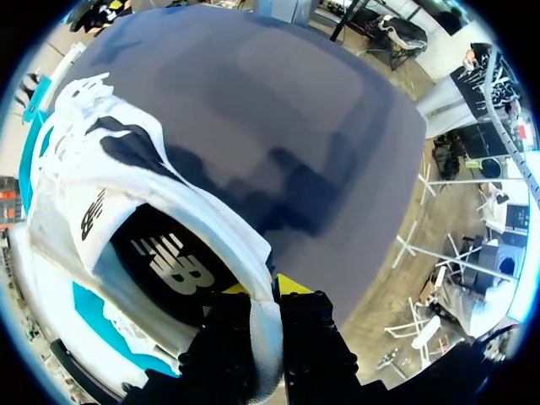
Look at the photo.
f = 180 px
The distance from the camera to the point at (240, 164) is 0.322 metres.
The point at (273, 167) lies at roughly 0.328 metres from the camera.
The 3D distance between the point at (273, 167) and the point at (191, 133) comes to 0.178 metres.
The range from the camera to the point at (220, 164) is 0.319 metres.
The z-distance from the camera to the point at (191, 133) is 0.311 metres.
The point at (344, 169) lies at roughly 0.342 metres from the camera.
